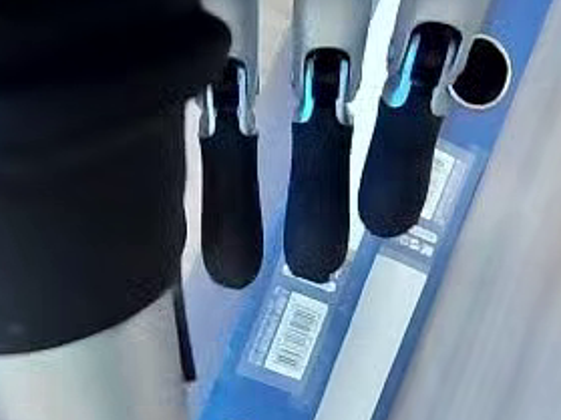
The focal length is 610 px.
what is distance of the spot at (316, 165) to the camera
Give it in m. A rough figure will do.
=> around 0.15 m
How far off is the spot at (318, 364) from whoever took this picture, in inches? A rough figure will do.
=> around 9 in
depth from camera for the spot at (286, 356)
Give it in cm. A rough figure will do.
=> around 22 cm
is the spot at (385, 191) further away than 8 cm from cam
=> yes
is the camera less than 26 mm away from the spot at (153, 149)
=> no
